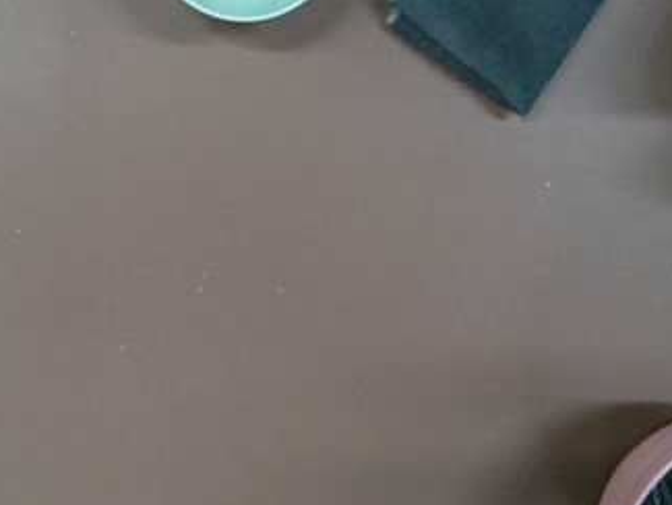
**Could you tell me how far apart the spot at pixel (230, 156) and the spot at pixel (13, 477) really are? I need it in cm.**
~27.7 centimeters

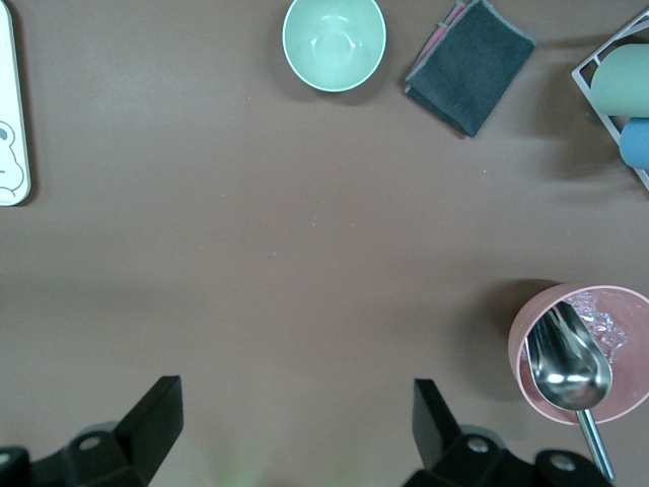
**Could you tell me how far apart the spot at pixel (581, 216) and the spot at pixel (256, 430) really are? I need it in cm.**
~58.3 centimeters

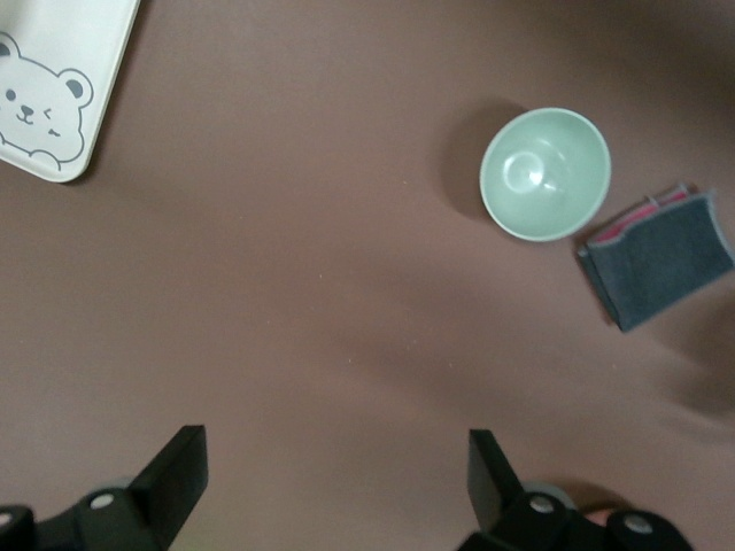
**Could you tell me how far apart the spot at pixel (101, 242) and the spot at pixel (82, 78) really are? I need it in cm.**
~16.2 centimeters

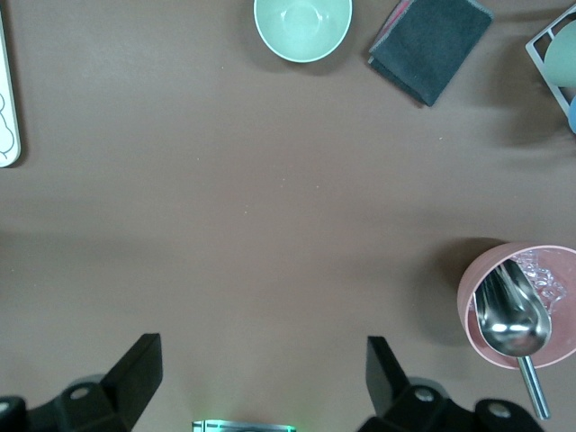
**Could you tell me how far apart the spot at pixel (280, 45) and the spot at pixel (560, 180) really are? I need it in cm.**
~46.8 centimeters

